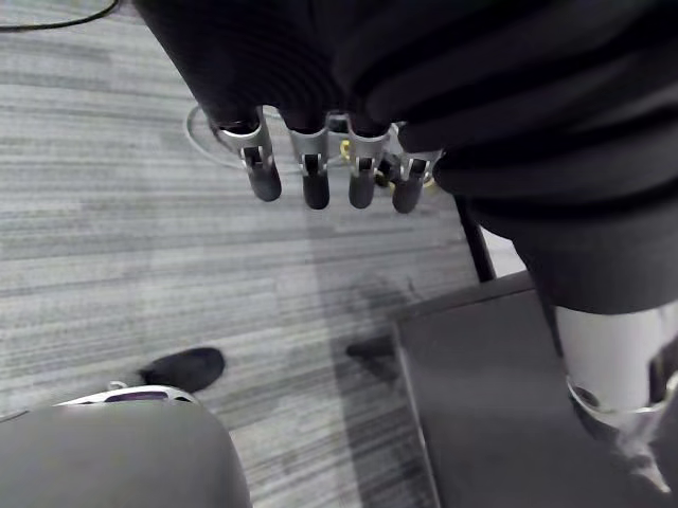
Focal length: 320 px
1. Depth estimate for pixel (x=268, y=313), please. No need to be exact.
24 inches.
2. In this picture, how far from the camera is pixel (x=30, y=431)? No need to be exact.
6 inches.
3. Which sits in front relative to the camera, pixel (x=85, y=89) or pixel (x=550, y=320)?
Pixel (x=550, y=320).
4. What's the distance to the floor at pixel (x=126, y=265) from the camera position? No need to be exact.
21 inches.
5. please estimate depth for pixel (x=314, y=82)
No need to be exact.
3 inches.
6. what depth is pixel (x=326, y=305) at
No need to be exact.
26 inches.
